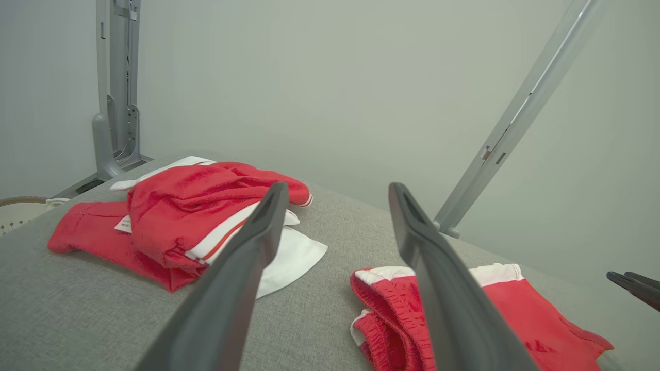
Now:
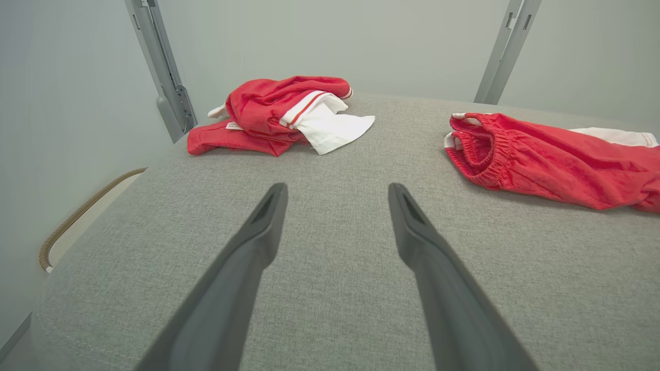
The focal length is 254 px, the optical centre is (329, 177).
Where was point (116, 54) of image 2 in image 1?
[58, 57]
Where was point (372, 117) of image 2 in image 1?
[324, 246]
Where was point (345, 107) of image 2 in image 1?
[296, 222]
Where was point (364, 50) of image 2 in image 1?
[342, 136]
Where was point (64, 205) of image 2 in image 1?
out of view
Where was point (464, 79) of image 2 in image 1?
[432, 192]
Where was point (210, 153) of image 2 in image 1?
[79, 256]
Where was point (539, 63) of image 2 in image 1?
[503, 197]
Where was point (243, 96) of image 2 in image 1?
[153, 194]
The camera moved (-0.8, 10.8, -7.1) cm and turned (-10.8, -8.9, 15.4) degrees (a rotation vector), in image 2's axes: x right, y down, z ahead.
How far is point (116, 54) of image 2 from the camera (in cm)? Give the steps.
Match in image 1: (58, 57)
Lens distortion: too large to triangulate
Depth by eye ≈ 58.3 cm
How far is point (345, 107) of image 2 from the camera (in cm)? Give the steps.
Match in image 1: (296, 222)
Lens distortion: small
With the camera's turn undone = (296, 222) rotated by (10.8, 8.9, -15.4) degrees = (342, 176)
Parallax in y = 176 − 107 = 69 px
Pixels from centre = 176 − 177 = -1 px
Depth = (focal length × move down − pixels from centre × move ahead) ÷ parallax = (254 × 10.8 − (-1) × (-7.1)) ÷ 69 = (2743.2 − 7.1) ÷ 69 = 2736.1 ÷ 69 = 39.7 cm
